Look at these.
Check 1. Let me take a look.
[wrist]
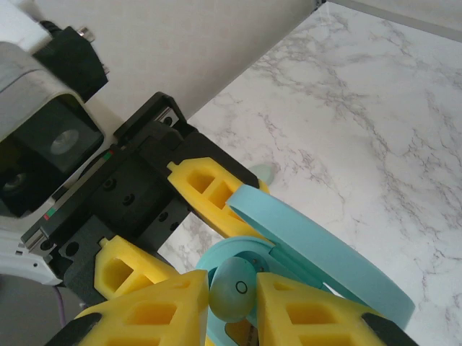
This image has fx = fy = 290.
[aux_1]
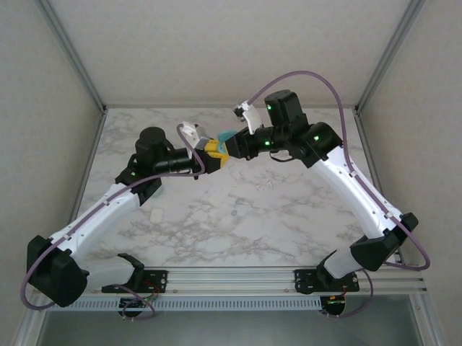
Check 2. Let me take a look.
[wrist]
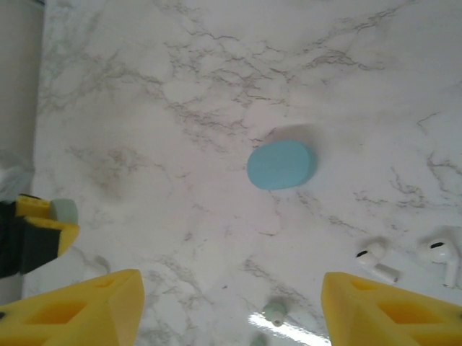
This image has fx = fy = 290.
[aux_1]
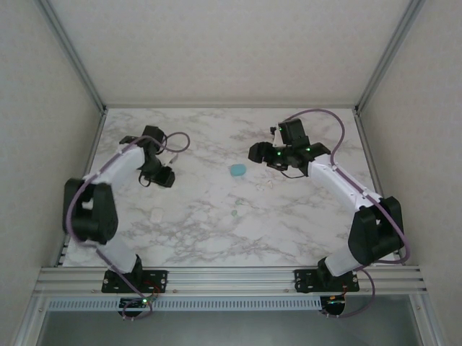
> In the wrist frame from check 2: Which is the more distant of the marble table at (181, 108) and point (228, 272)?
marble table at (181, 108)
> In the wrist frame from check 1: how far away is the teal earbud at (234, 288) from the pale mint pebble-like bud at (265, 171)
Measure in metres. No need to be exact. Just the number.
0.46
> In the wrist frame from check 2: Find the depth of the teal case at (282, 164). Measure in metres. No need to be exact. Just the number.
0.24
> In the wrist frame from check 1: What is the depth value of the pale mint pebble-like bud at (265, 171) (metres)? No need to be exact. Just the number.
0.54
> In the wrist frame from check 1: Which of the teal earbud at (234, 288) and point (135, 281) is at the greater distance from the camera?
point (135, 281)
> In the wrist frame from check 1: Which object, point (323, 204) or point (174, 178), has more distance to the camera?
point (323, 204)
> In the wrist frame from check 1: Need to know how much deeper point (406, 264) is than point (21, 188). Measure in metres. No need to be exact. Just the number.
0.29
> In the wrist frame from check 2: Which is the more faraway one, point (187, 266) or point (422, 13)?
point (187, 266)
